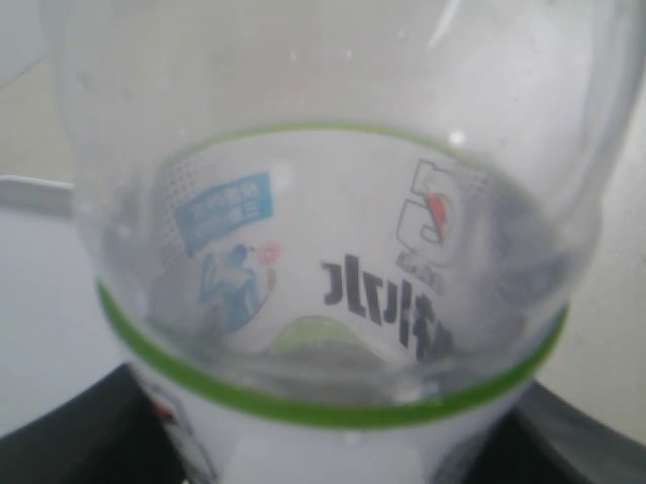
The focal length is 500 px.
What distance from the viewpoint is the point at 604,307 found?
0.735 ft

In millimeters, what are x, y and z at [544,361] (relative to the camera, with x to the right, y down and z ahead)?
(92, 59, 207)

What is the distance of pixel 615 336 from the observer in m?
0.214

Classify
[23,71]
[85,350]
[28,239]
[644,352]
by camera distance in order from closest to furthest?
[644,352] → [85,350] → [28,239] → [23,71]

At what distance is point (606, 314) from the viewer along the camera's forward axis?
0.222 meters

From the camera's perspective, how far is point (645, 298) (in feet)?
0.736

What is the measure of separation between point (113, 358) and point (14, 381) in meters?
0.046

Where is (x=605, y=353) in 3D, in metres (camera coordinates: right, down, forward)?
(0.118, 0.056, 0.209)

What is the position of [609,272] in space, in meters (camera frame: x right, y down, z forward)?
(0.136, 0.025, 0.236)

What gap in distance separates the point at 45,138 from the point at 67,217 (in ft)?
0.363

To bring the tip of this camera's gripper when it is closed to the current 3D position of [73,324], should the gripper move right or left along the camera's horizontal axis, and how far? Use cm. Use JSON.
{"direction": "left", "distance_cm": 12.8}

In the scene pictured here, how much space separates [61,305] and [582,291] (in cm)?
26.1

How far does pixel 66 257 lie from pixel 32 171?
0.354 ft

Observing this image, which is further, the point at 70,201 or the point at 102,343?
the point at 70,201

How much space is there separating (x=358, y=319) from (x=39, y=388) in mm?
158

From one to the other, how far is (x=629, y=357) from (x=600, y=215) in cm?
8.4

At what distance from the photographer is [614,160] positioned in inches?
11.33

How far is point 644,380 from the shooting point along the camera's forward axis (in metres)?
0.199

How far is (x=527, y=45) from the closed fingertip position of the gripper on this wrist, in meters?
0.323

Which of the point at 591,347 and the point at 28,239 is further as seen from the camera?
the point at 28,239

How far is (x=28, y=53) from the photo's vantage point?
48.3 centimetres

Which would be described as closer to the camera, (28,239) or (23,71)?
(28,239)

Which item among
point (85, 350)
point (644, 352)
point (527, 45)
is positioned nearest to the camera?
point (644, 352)

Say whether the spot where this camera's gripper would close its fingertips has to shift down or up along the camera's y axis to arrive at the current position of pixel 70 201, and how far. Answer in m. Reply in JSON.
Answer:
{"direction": "up", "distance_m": 0.044}

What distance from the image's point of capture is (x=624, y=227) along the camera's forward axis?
254 millimetres

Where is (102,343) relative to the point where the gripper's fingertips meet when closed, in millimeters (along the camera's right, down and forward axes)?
(-109, 29, 126)

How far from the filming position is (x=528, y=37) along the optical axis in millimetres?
367
